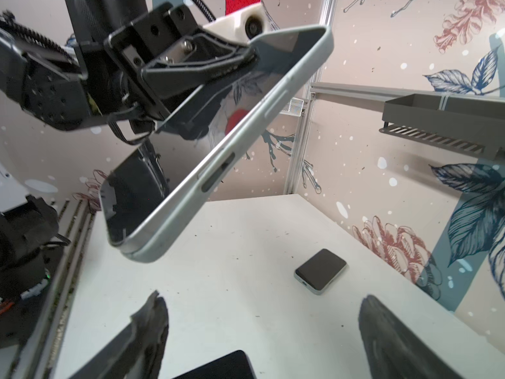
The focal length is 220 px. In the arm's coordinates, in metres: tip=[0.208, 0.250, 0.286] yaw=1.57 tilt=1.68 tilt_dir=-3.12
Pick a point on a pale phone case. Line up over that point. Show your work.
Pale phone case: pixel (225, 159)
Spot straight below the gripper: below the image
Gap right in the image: about -0.027 m
Gap up in the image: about 0.026 m
Image right, in the arm's axes = (cos(yaw), sin(yaw)) = (cos(1.57), sin(1.57)) = (0.001, 1.000)
Image up, in the arm's axes = (-sin(yaw), cos(yaw)) = (-1.000, 0.001)
Move = gap right * image right + gap up * image up = -0.027 * (0.001, 1.000) + 0.026 * (-1.000, 0.001) = (-0.026, -0.027) m
Goal = tip + move = (0.208, 0.250) + (-0.026, -0.027) = (0.182, 0.223) m
Distance to move = sqrt((-0.026)^2 + (-0.027)^2) = 0.037 m
Already lined up (within 0.02 m)? 0.037 >= 0.02, so no
